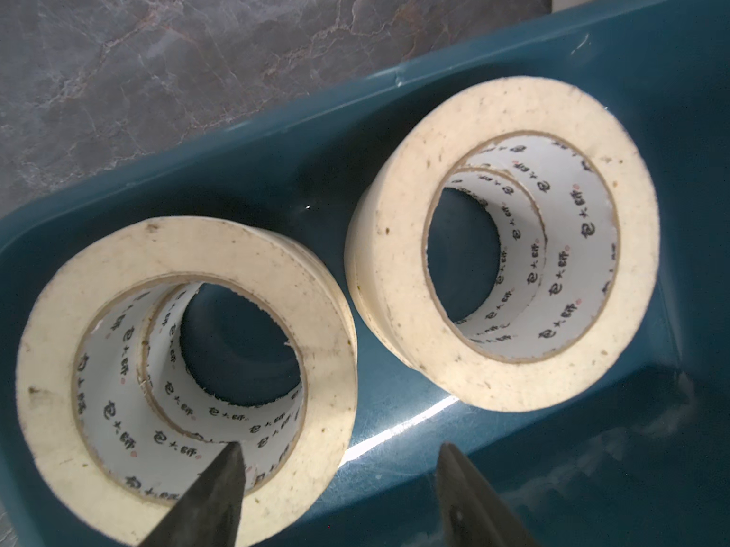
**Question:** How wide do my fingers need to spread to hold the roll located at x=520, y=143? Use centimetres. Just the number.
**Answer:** 11.6

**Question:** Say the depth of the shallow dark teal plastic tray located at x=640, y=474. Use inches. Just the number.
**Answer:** 7.4

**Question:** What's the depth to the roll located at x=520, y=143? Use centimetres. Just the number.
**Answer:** 12.2

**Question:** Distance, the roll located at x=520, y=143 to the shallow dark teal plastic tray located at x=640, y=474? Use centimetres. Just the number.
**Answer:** 20.4

